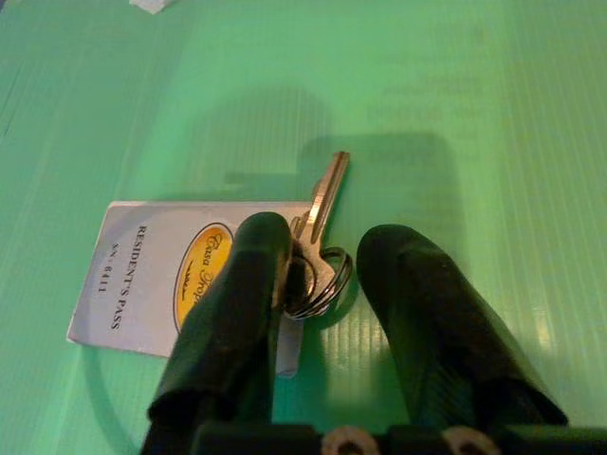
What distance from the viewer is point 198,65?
0.166 meters

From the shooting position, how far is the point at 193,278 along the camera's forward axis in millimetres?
117

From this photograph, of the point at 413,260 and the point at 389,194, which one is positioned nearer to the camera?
the point at 413,260

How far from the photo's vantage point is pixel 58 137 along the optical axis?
18.0 cm

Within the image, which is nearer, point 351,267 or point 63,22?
point 351,267

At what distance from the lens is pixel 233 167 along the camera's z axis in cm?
14.2

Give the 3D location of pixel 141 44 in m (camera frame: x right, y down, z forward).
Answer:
(-0.077, -0.085, 0.182)

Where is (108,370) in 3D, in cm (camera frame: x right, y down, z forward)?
(-6.4, 4.9, 12.6)

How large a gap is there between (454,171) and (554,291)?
0.143 feet

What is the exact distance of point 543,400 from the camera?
0.205 ft

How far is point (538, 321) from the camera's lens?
100mm

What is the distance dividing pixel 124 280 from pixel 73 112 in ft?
0.341

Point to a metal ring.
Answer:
(339,282)

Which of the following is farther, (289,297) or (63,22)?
(63,22)

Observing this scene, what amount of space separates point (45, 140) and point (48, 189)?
3.0 cm

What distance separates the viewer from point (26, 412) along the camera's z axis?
13.1 cm

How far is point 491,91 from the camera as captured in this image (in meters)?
0.127
